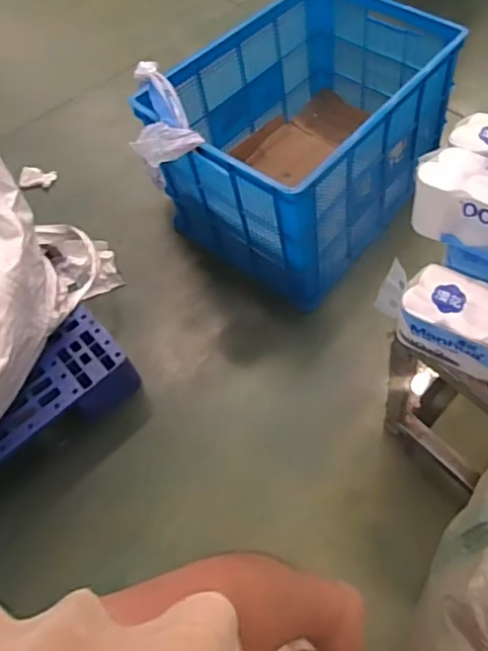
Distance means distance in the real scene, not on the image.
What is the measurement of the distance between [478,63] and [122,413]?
1929mm

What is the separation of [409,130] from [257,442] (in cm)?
91.7

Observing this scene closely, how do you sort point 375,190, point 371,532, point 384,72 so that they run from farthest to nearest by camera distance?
point 384,72
point 375,190
point 371,532

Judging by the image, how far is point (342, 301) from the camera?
157.4 cm

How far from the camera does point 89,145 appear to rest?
7.038ft

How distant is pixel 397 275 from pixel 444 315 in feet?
0.408

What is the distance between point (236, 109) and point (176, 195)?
341mm

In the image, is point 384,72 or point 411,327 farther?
point 384,72

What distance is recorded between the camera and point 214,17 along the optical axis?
2458mm

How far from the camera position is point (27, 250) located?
1.406 metres

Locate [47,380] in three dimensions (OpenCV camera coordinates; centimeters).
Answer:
(-43.7, 10.3, 147.1)

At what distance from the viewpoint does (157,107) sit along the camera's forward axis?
4.468ft

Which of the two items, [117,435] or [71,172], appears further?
[71,172]

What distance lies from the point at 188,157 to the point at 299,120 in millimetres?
725

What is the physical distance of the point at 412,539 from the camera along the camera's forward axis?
1319 millimetres

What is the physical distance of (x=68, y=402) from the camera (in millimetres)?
1446

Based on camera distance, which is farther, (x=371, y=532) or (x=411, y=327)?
(x=371, y=532)

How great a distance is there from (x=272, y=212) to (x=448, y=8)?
169.4 cm

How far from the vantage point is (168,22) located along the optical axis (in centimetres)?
247.2

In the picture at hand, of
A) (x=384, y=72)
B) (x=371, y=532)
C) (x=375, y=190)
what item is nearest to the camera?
(x=371, y=532)

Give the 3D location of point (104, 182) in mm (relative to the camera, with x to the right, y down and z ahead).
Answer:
(-468, -506, 2015)

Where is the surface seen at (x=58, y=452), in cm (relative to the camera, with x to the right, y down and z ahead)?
(-40.9, 26.5, 150.2)

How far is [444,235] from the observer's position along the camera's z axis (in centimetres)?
93.0
